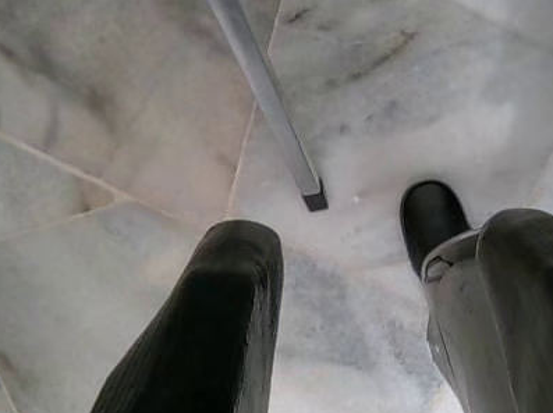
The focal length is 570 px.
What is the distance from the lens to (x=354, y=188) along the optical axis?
0.621 metres

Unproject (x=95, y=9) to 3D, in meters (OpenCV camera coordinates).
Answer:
(-0.199, -0.221, 0.655)

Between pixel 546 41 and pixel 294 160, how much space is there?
0.301 meters

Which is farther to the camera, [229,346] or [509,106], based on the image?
[509,106]

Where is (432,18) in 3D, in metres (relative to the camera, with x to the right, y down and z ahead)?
(0.169, -0.203, 0.590)

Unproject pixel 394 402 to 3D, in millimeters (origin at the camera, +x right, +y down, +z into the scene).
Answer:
(138, 228, 636)

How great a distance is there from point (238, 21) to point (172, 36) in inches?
10.99

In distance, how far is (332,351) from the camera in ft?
2.115

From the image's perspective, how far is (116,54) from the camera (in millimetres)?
655

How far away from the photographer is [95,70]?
66.2 cm

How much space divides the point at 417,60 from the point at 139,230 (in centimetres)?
36.8

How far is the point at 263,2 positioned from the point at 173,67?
0.124m

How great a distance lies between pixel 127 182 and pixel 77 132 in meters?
0.081

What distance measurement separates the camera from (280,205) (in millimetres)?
638

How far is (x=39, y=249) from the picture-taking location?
2.288ft

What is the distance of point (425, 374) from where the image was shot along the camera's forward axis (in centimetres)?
62.6

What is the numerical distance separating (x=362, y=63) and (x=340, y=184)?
5.32 inches

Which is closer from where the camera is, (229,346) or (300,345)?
(229,346)

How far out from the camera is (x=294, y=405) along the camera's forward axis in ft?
2.166

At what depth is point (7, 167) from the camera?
2.274 ft
